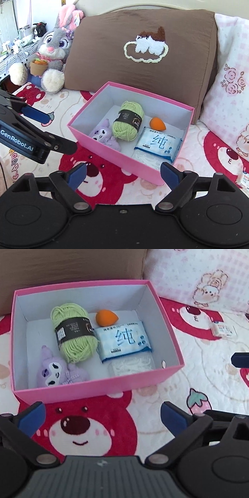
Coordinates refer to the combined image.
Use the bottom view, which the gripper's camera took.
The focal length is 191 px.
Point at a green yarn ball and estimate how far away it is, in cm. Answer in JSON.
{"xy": [73, 335], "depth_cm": 35.2}
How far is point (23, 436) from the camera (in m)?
0.07
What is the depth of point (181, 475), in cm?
4.9
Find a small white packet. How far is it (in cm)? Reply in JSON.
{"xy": [223, 329], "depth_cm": 47.3}
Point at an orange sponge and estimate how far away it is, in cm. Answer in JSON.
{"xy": [106, 317], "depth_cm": 42.3}
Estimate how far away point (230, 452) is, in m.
0.05
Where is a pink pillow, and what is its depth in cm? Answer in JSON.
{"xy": [221, 255], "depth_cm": 36.9}
